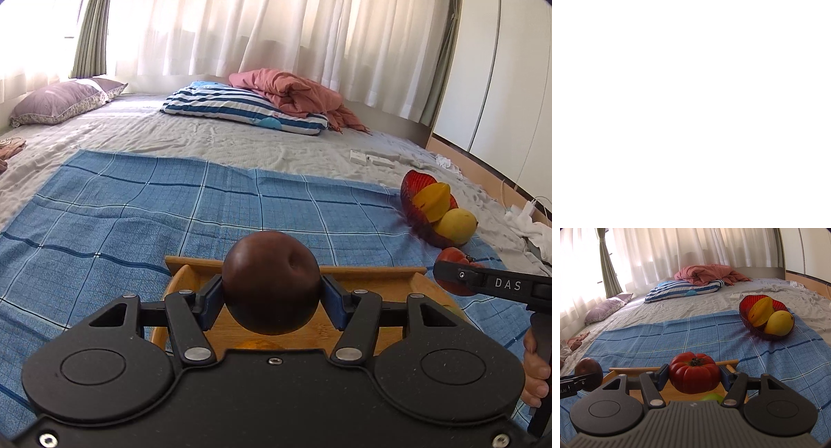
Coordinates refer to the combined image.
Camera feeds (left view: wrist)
- the striped pillow at 241,107 → the dark brown round fruit at 271,282 length: 95.7cm.
- depth at the striped pillow at 241,107: 94.7cm.
- camera proximity the wooden tray at 372,272 vs the pink blanket at 293,90: The wooden tray.
- the blue checked cloth at 121,213 to the spot at pixel 76,78 dist: 129.3cm.
